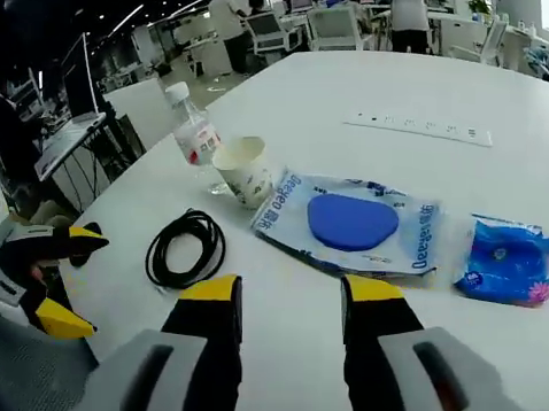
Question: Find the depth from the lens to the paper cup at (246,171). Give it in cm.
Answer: 27.9

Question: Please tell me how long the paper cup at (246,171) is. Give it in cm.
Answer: 8.9

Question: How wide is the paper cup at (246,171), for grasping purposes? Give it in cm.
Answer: 5.8

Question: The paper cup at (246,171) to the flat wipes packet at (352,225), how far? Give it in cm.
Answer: 13.5

